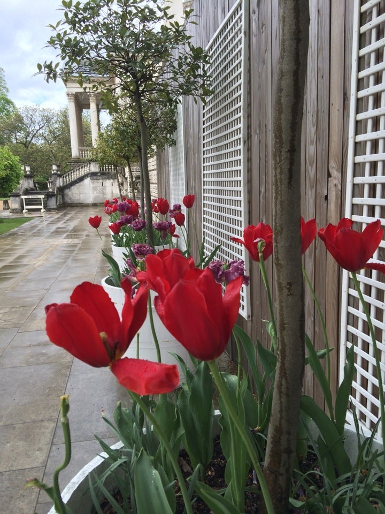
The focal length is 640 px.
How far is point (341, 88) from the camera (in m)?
2.250
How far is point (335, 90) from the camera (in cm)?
229.2
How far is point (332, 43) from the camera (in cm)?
229.4
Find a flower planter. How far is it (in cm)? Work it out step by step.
Pixel: (147, 334)
Opposite edges: (101, 281), (184, 378)
Span in the image = sqrt((184 - 101)^2 + (378 - 281)^2) = 128 px
True span: about 68.1 cm
Depth = focal length * true span / span in the image = 640 * 68.1 / 128 = 340.5 cm
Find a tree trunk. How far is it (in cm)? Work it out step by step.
Pixel: (145, 168)
Opposite edges: (137, 89), (153, 246)
Span in the image = sqrt((153 - 137)^2 + (246 - 89)^2) = 158 px
True span: about 107.3 cm
Depth = focal length * true span / span in the image = 640 * 107.3 / 158 = 434.6 cm
